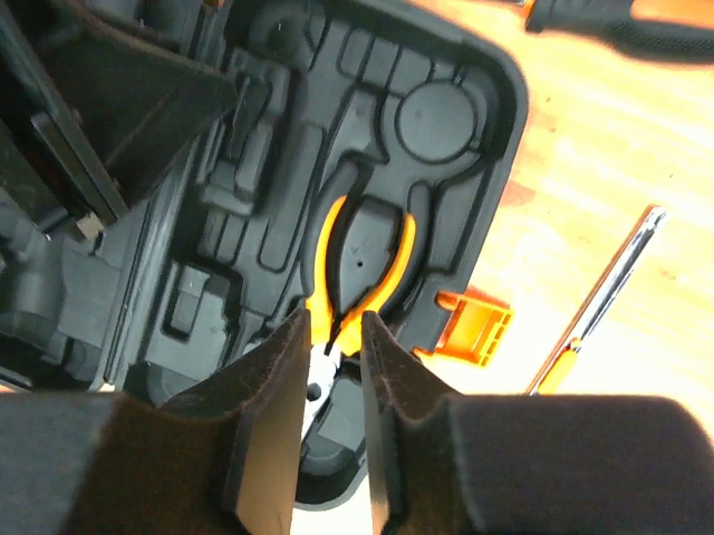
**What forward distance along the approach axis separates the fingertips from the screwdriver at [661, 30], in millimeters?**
112 mm ahead.

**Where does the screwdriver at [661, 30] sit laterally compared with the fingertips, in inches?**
Approximately 5 in to the right.

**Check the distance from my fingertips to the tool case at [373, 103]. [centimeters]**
That's about 11 cm.

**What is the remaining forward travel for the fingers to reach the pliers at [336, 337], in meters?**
0.03 m more.

